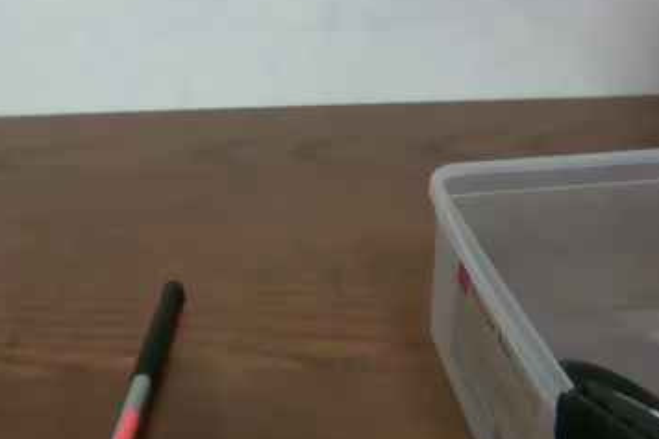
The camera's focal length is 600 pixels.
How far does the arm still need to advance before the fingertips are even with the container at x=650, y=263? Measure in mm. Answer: 237 mm
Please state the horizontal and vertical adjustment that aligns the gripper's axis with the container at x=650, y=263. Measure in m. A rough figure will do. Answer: 0.24 m to the right, 0.12 m down
